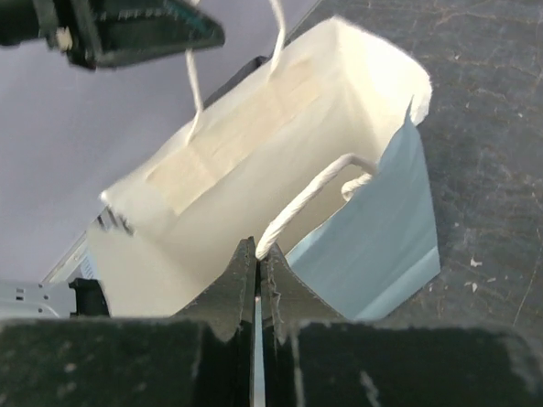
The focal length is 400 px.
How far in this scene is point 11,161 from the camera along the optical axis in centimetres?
66.7

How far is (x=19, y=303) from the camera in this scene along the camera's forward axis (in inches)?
17.67

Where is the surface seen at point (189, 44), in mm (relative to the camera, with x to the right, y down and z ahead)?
(-54, -103, 255)

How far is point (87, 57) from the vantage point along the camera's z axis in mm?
236

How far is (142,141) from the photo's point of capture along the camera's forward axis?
77.8 centimetres

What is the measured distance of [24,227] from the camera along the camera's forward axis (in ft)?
2.458

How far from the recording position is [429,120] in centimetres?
50.5

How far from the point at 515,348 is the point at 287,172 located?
286 millimetres

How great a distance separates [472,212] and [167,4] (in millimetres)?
366

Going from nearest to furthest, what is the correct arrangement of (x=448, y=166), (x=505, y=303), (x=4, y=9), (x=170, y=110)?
(x=4, y=9) → (x=505, y=303) → (x=448, y=166) → (x=170, y=110)

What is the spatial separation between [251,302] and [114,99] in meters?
0.704

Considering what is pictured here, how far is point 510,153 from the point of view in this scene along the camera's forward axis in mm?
437

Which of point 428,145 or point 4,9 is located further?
point 428,145

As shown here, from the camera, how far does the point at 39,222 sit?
761 millimetres

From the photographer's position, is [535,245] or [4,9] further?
[535,245]

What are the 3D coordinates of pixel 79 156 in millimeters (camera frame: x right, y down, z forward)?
(-359, -87, 727)

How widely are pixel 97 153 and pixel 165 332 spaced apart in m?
0.785

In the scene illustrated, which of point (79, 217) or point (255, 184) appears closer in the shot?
point (255, 184)

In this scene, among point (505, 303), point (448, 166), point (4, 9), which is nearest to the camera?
point (4, 9)

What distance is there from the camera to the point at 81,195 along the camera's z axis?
30.45 inches

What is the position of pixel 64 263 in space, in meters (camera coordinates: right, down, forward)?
(-0.440, 0.128, 0.829)

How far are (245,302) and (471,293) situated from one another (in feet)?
1.265

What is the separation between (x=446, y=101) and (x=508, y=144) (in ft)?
0.320
